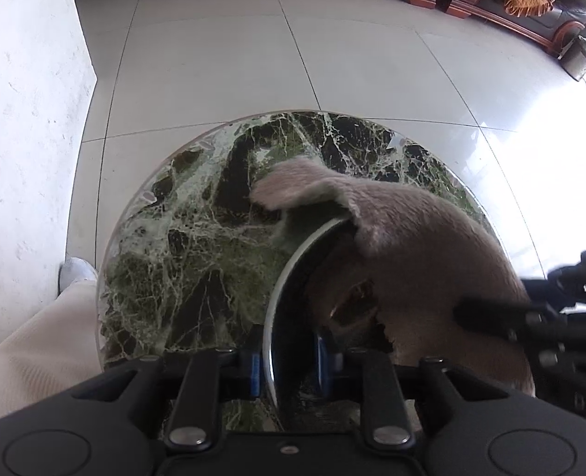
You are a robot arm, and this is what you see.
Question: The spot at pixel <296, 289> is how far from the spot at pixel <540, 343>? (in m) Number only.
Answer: 0.109

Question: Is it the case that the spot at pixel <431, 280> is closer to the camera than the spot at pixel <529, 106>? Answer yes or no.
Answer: Yes

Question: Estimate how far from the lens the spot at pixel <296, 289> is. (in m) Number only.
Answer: 0.135

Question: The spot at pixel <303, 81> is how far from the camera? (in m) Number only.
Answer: 1.043

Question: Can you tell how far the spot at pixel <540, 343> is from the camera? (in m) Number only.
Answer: 0.114

